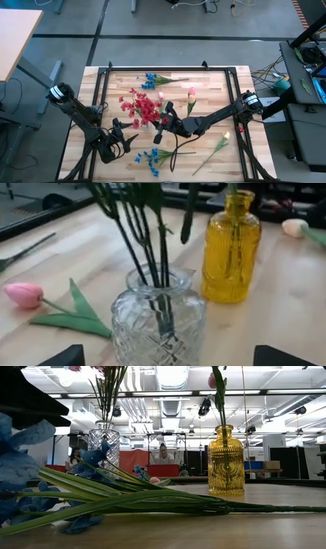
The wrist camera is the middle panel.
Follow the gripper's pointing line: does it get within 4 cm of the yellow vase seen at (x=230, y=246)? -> no
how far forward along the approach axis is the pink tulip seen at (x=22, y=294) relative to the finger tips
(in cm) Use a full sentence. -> Looking down the gripper's axis, the fingertips are behind the pink tulip seen at (x=22, y=294) by 24.5 cm.
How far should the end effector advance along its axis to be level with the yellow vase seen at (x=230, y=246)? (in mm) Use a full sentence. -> Ignoring sideways offset, the yellow vase seen at (x=230, y=246) is ahead of the fingertips along the gripper's pointing direction by 249 mm.
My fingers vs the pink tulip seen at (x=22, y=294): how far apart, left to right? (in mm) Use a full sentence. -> I need to move sideways to line up with the pink tulip seen at (x=22, y=294), and the move is 158 mm left.
